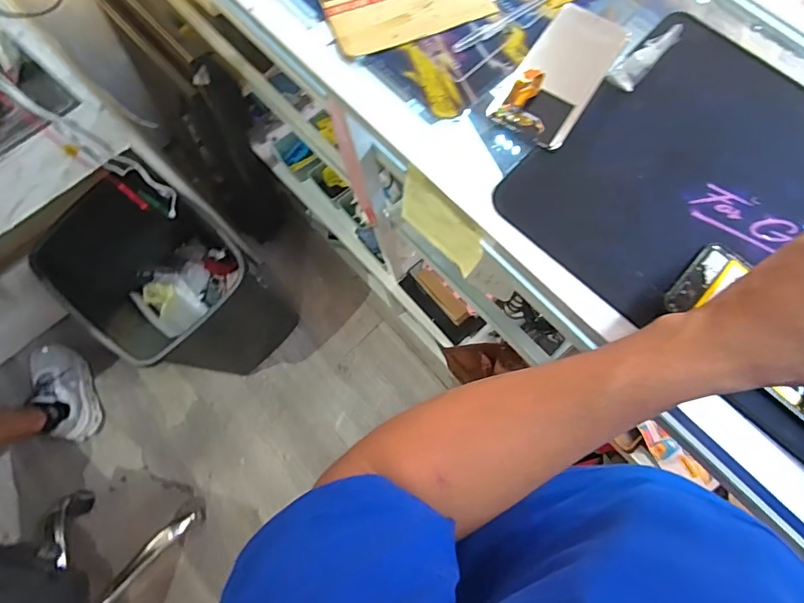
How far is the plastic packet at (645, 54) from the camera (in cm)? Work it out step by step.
Opposite edges: (679, 22), (618, 88)
Actual size ≈ 8.1 cm
Apparent size = √((679 − 618)² + (88 − 22)²) = 90 px
Focal length ≈ 490 px
Depth = focal length × actual size ÷ apparent size = 490 × 8.1 ÷ 90 = 44.1 cm
